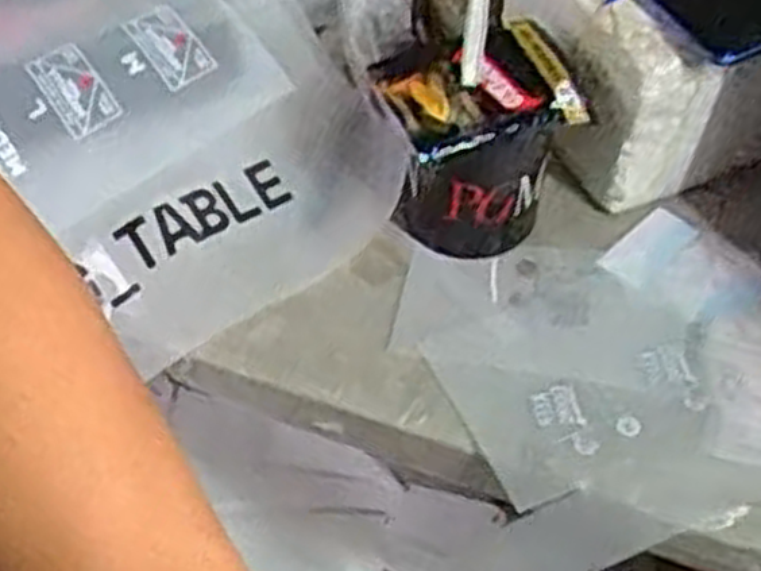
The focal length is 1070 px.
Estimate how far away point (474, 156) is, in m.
0.57
